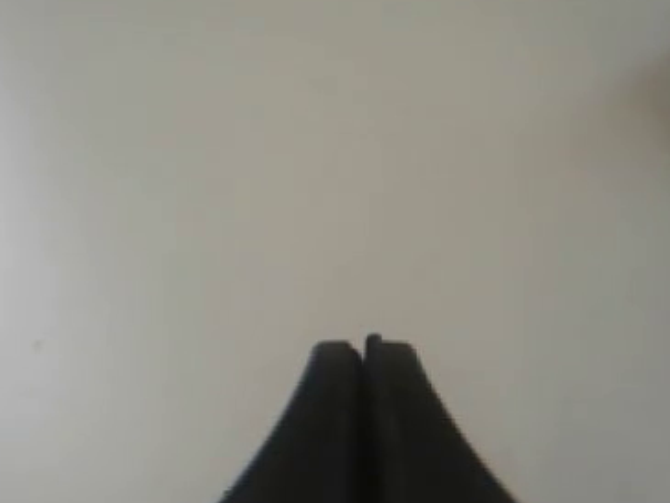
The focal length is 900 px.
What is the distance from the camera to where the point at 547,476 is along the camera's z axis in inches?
9.59

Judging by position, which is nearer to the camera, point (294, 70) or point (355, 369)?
point (355, 369)

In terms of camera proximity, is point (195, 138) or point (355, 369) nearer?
point (355, 369)

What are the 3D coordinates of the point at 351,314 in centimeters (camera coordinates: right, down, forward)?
(0.5, 2.0, 28.7)

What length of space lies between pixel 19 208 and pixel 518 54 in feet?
0.68

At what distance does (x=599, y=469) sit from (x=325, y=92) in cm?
18.7

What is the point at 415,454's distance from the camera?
0.09 metres

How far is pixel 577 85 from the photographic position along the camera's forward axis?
0.36 m

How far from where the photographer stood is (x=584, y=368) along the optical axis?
266 millimetres

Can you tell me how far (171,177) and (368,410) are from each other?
0.25m

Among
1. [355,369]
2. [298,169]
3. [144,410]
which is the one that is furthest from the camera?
[298,169]

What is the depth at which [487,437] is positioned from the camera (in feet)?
0.83

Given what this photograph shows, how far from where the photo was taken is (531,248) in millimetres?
299

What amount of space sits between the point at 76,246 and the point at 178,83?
95 mm

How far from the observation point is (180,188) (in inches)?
13.15

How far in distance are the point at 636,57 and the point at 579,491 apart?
198 mm

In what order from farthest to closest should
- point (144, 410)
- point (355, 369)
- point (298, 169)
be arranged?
1. point (298, 169)
2. point (144, 410)
3. point (355, 369)

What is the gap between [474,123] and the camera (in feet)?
1.13

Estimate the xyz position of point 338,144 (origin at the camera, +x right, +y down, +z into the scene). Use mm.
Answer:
(1, -41, 343)

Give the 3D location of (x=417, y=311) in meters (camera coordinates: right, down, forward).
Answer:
(0.026, 0.019, 0.285)

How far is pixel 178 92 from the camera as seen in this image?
37.5 cm

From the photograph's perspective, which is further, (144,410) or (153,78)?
(153,78)

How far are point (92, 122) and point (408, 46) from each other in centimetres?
13.6
